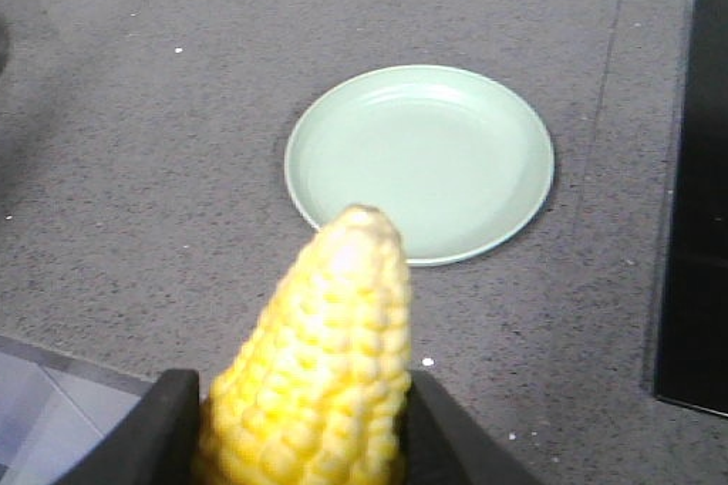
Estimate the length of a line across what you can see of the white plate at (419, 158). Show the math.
Physical size ≈ 19.4 cm
Edges: (303, 114), (540, 205)
Apparent size = √((540 − 303)² + (205 − 114)²) = 254 px
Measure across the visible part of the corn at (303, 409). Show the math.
Physical size ≈ 3.0 cm
Edges: (203, 404), (397, 414)
Apparent size = √((397 − 203)² + (414 − 404)²) = 194 px
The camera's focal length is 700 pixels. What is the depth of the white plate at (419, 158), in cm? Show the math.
Depth = focal length × physical size ÷ apparent size = 700 × 19.4 ÷ 254 = 53.5 cm
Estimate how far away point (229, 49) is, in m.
0.658
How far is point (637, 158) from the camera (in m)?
0.533
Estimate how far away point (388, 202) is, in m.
0.526
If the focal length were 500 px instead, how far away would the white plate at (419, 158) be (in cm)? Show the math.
Depth = focal length × physical size ÷ apparent size = 500 × 19.4 ÷ 254 = 38.2 cm
